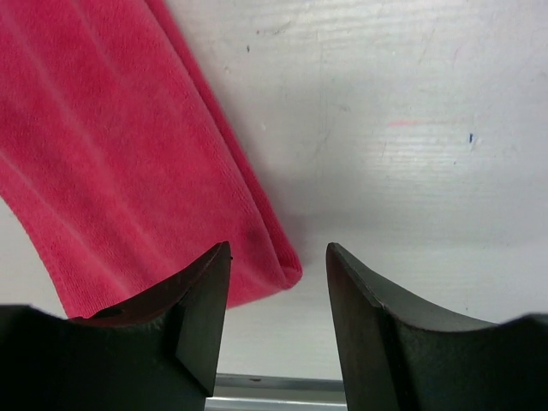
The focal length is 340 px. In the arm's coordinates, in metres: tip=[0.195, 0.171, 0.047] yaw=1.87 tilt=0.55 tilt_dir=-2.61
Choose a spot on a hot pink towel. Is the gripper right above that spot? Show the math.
Hot pink towel: pixel (126, 173)
Where the gripper would land: (288, 218)
Error right in the image ≈ -0.086 m
Error up in the image ≈ 0.026 m
Image right, in the arm's axes = (cos(yaw), sin(yaw)) = (cos(1.87), sin(1.87)) = (-0.295, 0.956)
Image up, in the arm's axes = (-sin(yaw), cos(yaw)) = (-0.956, -0.295)
Move = error right × image right + error up × image up = -0.086 × (-0.295, 0.956) + 0.026 × (-0.956, -0.295) = (0.001, -0.090) m
Goal = tip + move = (0.195, 0.171) + (0.001, -0.090) = (0.196, 0.081) m
Length of the move = √(0.001² + (-0.090)²) = 0.090 m
Lined up (within 0.02 m)? 0.090 ≥ 0.02, so no
